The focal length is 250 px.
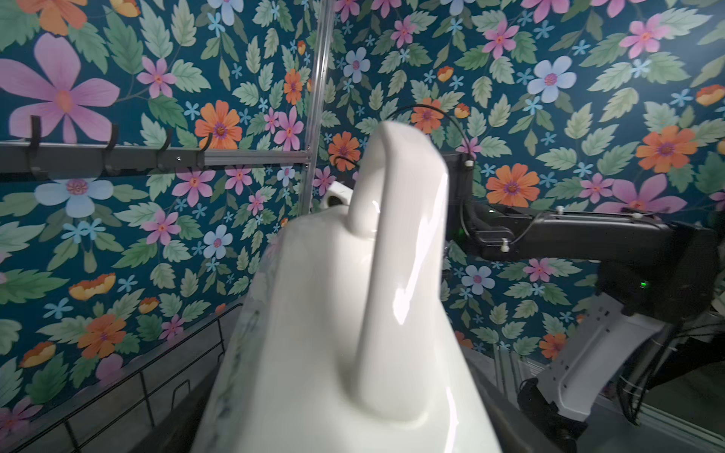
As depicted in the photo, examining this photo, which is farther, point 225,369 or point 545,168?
point 545,168

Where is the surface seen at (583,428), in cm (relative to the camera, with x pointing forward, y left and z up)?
(39.1, -36.2, -29.0)

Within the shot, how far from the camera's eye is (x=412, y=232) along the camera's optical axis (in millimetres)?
53

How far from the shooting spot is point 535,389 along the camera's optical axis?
1.463 ft

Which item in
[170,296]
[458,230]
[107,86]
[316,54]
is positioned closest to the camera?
[458,230]

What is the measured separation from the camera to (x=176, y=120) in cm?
48.5

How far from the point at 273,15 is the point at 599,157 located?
851 mm

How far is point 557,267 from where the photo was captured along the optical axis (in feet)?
2.185

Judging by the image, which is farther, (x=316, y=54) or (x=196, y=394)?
(x=316, y=54)

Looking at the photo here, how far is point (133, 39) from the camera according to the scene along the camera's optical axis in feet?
1.295

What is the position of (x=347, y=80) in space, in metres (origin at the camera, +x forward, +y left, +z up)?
(0.818, 0.011, 0.449)

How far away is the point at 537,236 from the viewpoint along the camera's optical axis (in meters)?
0.317

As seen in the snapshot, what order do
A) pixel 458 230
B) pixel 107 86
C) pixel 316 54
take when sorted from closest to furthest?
pixel 458 230
pixel 107 86
pixel 316 54

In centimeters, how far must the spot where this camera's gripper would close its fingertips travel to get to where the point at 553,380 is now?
49.9

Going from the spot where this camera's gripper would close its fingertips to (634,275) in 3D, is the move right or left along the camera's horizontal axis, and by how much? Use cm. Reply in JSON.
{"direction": "right", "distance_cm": 38.0}

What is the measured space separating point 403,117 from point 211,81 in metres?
0.509

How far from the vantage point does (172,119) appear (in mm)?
478

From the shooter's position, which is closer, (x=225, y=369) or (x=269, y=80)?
(x=225, y=369)

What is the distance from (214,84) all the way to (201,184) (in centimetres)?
20.1

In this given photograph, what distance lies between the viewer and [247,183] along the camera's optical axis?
0.693 metres

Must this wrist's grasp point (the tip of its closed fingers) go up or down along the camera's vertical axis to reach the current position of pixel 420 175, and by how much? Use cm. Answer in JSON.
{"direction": "up", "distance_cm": 6.1}

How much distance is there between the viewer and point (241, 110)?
1.999 ft

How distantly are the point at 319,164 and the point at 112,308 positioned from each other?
2.158ft

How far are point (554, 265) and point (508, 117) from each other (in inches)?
15.17

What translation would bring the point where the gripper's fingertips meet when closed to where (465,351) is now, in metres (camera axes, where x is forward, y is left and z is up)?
(0.653, -0.341, -0.290)

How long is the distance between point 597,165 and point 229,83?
0.878m

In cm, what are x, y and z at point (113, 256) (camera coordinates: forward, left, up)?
(45.3, 42.5, -4.7)
